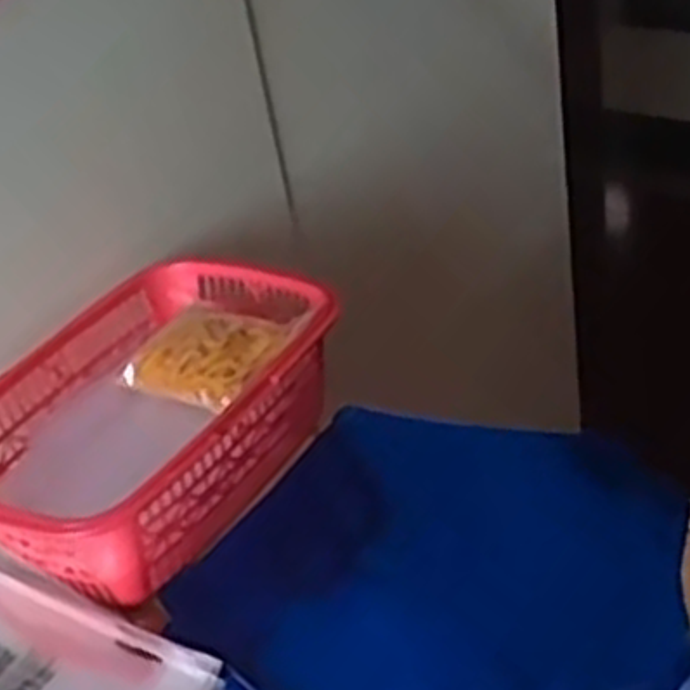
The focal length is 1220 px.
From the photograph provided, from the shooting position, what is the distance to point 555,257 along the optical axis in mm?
1527

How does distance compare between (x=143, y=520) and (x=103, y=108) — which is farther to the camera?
(x=103, y=108)

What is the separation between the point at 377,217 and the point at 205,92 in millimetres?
694

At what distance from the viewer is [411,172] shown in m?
1.47

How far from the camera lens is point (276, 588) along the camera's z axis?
62.8 cm

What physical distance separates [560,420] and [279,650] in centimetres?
108.4

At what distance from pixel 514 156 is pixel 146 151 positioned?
0.74 m

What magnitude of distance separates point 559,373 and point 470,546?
100.4 centimetres

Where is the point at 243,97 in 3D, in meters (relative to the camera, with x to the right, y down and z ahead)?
(-0.069, -0.168, 0.830)

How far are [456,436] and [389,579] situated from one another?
99 mm

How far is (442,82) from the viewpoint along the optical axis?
1.39m

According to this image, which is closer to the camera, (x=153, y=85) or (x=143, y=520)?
(x=143, y=520)

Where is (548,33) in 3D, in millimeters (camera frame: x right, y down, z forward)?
(230, -352, 1355)

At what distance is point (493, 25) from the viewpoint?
4.656 ft

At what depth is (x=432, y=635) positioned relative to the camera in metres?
0.58

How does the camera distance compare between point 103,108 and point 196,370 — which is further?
point 103,108

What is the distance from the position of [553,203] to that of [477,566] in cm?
92.6

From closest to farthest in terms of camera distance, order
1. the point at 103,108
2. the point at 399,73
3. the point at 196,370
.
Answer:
the point at 196,370 < the point at 103,108 < the point at 399,73

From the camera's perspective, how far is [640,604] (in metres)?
0.57

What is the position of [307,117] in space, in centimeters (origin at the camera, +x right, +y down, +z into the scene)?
(-4.4, -26.8, 143.0)

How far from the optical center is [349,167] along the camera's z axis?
57.64 inches

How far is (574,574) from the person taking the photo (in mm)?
595

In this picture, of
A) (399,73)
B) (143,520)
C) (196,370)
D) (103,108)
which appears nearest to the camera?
(143,520)
